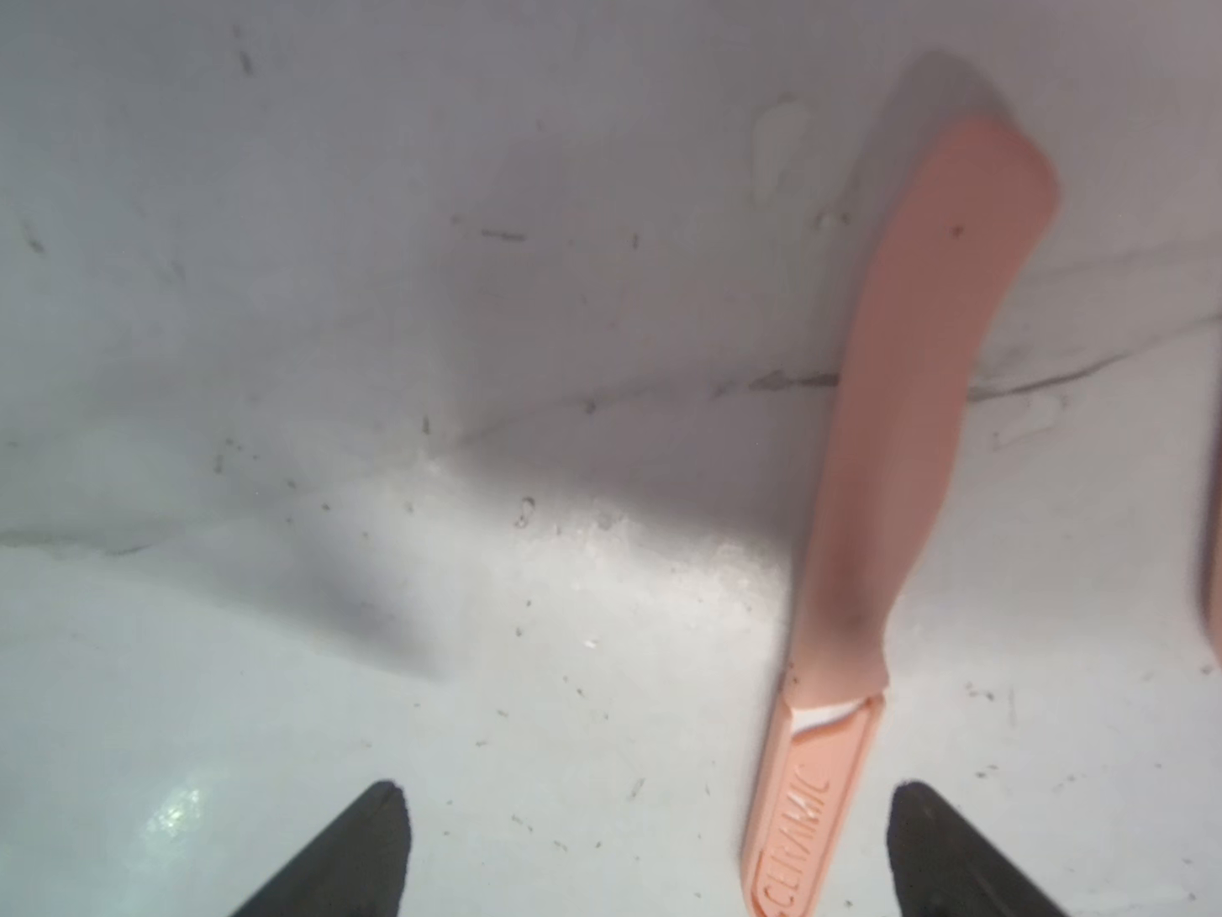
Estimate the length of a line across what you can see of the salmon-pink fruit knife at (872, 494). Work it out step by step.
Actual span: about 14.9 cm
Edge pixels: (742, 875), (1001, 122)
Apparent span = sqrt((1001 - 742)^2 + (875 - 122)^2) = 796 px
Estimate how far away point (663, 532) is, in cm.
9.7
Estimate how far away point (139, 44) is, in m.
0.066
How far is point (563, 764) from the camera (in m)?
0.123
